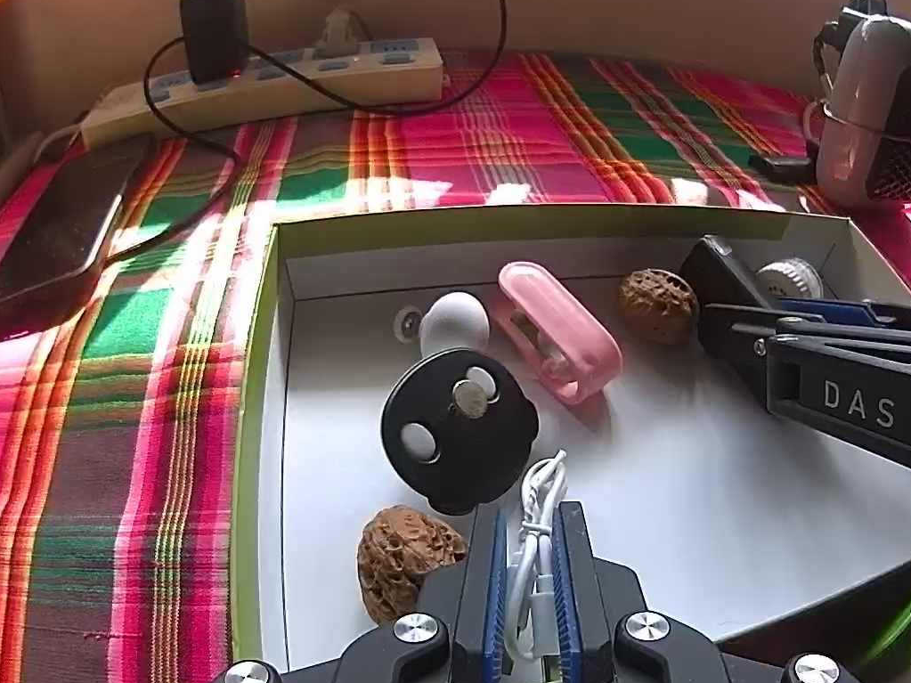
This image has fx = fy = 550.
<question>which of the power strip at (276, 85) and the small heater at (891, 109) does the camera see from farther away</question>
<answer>It's the power strip.</answer>
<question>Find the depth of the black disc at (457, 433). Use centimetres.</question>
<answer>Estimated at 13.8 cm.</answer>
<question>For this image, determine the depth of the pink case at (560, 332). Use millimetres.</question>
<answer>162 mm, roughly.</answer>
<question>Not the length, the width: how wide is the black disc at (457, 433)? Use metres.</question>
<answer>Probably around 0.041 m.</answer>
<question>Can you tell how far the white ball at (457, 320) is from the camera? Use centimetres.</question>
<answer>I'd say 15.9 cm.</answer>
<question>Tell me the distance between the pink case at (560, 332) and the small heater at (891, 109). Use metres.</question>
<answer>Somewhere around 0.254 m.</answer>
